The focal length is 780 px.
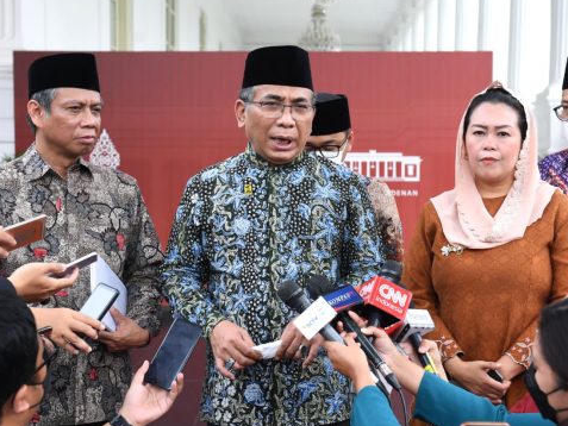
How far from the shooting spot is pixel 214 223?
1861 mm

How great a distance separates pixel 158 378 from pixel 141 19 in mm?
9593

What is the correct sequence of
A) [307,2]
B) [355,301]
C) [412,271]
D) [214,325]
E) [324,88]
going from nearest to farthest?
[355,301]
[214,325]
[412,271]
[324,88]
[307,2]

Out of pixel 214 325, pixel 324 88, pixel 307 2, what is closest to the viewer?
pixel 214 325

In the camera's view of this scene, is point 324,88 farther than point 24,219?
Yes

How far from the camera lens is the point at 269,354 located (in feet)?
5.53

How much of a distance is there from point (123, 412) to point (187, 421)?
9.17 ft

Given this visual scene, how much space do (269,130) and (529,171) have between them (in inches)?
26.4

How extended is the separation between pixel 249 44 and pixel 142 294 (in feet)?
79.5

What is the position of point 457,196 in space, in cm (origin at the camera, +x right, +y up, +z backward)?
(46, 4, -203)

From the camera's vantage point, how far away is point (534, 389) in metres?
1.28

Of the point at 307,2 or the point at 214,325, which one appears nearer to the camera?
the point at 214,325

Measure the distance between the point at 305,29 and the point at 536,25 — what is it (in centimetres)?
1473

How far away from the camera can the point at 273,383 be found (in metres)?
1.80

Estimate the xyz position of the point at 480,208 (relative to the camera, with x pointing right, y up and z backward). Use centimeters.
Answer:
(51, 1, -198)

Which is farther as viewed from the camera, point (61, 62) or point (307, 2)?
point (307, 2)

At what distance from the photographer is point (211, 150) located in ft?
20.2

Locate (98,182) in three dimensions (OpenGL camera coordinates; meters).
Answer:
(-0.48, 0.08, -2.08)

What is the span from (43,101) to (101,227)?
360 millimetres

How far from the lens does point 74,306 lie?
6.53 ft

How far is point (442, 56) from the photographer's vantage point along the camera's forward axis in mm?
5989

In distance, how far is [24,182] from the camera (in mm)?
2006

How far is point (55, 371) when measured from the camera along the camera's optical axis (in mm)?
1934
